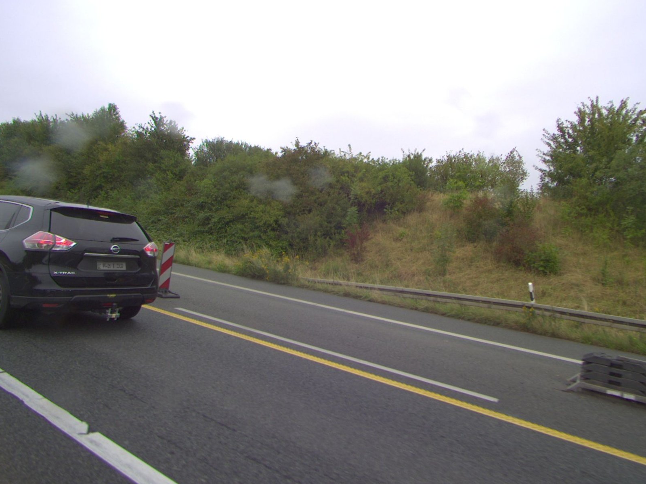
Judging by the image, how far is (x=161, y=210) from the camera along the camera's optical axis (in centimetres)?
2765

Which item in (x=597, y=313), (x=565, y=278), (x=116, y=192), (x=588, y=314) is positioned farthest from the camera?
(x=116, y=192)

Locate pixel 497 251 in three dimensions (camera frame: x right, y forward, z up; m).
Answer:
(7.77, 17.29, -0.42)

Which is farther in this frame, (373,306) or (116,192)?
(116,192)

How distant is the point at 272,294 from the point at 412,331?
488 centimetres

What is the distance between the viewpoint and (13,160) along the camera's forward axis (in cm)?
5384

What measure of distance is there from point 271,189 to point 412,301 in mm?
13303

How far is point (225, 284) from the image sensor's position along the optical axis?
41.8 ft

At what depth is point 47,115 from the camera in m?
50.2

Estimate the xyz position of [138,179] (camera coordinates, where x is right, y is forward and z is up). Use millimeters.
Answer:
(-15568, 34960, 5096)

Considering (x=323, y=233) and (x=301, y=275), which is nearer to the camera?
(x=301, y=275)

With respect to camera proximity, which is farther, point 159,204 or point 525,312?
point 159,204

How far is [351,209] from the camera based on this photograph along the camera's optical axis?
21.3 meters

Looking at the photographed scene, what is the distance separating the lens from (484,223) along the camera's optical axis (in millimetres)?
18342

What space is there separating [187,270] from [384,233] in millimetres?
10283

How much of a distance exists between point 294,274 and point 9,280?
34.7ft

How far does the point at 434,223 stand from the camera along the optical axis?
811 inches

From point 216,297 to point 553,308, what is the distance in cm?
898

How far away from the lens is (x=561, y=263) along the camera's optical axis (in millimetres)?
15718

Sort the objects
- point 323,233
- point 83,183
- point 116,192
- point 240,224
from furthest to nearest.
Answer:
point 83,183 → point 116,192 → point 240,224 → point 323,233

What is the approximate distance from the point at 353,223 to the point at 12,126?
5622 cm

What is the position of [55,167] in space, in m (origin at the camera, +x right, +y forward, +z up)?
(-26.55, 41.79, 7.13)

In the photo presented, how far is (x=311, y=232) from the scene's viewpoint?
20.6 metres
